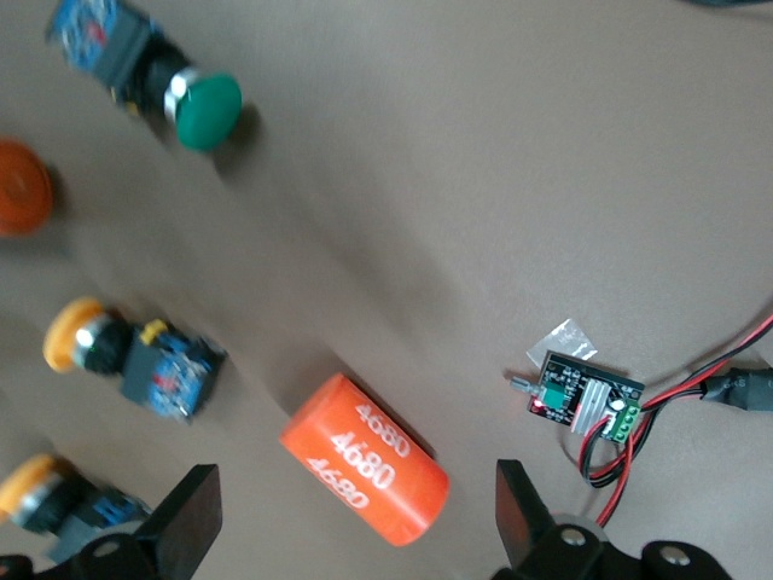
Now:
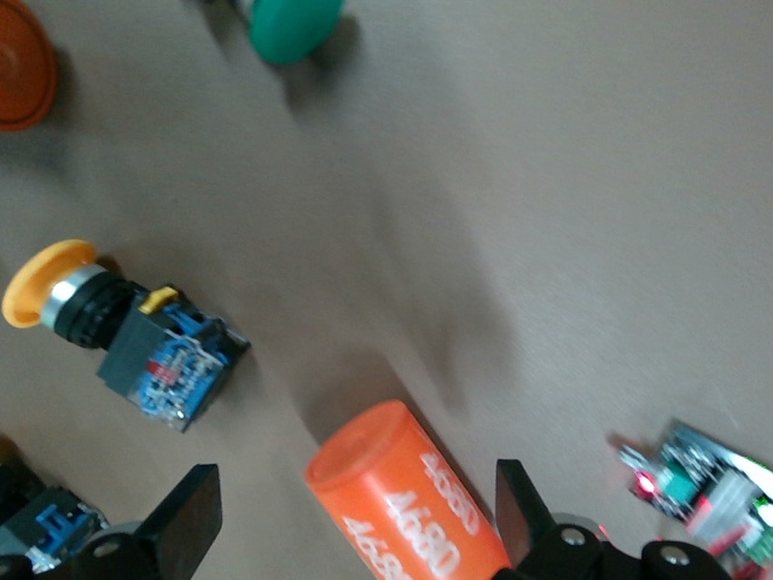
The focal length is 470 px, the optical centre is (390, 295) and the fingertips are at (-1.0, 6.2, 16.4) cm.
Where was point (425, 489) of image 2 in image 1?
[362, 429]
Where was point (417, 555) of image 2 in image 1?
[362, 475]
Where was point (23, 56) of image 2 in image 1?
[25, 175]
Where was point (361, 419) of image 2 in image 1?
[317, 392]
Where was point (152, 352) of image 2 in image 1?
[154, 368]
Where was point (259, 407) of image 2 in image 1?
[242, 398]
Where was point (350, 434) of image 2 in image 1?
[309, 403]
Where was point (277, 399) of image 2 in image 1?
[254, 389]
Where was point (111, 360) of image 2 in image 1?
[127, 381]
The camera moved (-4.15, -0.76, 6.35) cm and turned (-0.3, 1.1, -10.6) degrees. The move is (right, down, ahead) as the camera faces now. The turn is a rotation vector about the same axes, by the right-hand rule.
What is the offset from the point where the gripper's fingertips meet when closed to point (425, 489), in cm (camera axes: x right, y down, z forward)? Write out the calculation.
Match in image 1: (362, 429)
Lens distortion: small
Without the rotation = (362, 429) rotated by (0.3, -1.1, 10.6) degrees = (329, 418)
Parallax in x = 329 - 425 = -96 px
Pixels from centre = 329 - 390 = -61 px
Depth = (focal length * move right - pixels from centre * move ahead) / parallax = (470 * (-4.15) - (-61) * 6.35) / (-96) = (-1950.5 - (-387.35)) / (-96) = -1563.15 / (-96) = 16.3 cm
Right of the camera = (x - centre x) * depth / focal length = (425 - 390) * 16.3 / 470 = 1.2 cm
Down from the camera = (y - centre y) * depth / focal length = (489 - 295) * 16.3 / 470 = 6.7 cm
From the fingertips = (right, down, depth) - fingertips = (1.2, 6.7, 16.3) - (-1.0, 6.2, 16.4) = (2.2, 0.5, -0.1) cm
Between the fingers? maybe
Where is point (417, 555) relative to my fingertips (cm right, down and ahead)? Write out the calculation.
Match in image 1: (362, 475)
Lens distortion: small
Without the rotation = (362, 475) rotated by (0.3, -1.1, 10.6) degrees = (321, 464)
Parallax in x = 321 - 417 = -96 px
Pixels from centre = 321 - 390 = -69 px
Depth = (focal length * move right - pixels from centre * move ahead) / parallax = (470 * (-4.15) - (-69) * 6.35) / (-96) = (-1950.5 - (-438.15)) / (-96) = -1512.35 / (-96) = 15.8 cm
Right of the camera = (x - centre x) * depth / focal length = (417 - 390) * 15.8 / 470 = 0.9 cm
Down from the camera = (y - centre y) * depth / focal length = (555 - 295) * 15.8 / 470 = 8.7 cm
From the fingertips = (right, down, depth) - fingertips = (0.9, 8.7, 15.8) - (-1.0, 6.2, 16.4) = (1.9, 2.5, -0.6) cm
Between the fingers? no
